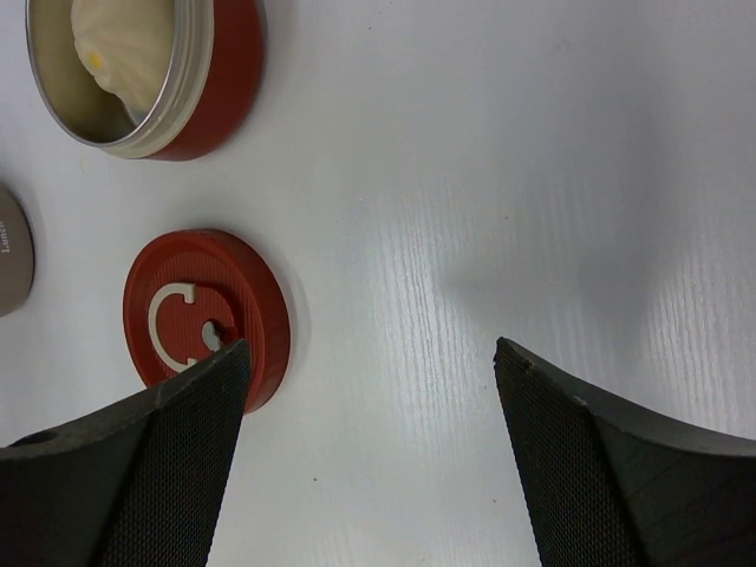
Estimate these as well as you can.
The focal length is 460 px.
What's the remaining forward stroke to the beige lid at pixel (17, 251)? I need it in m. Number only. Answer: 0.160
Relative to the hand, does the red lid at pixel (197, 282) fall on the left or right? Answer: left
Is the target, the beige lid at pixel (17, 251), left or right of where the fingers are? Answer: left
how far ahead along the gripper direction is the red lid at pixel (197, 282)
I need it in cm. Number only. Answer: 9.3
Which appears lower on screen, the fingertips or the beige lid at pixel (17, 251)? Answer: the fingertips
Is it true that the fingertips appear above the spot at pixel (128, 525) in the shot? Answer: yes
